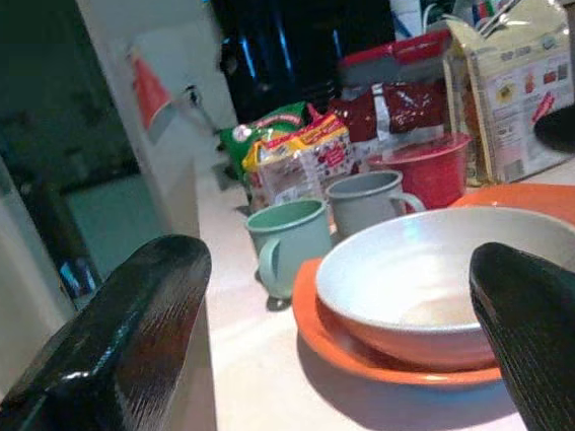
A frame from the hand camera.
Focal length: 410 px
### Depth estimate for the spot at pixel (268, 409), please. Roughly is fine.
27 centimeters

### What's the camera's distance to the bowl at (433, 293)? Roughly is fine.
31 centimeters

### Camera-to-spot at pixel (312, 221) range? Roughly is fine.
38 centimeters

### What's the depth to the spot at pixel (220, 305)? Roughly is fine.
43 centimeters

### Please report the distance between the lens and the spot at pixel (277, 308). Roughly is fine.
39 centimeters

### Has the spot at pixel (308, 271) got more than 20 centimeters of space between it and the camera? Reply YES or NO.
YES

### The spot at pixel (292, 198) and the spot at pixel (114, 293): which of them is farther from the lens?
the spot at pixel (292, 198)

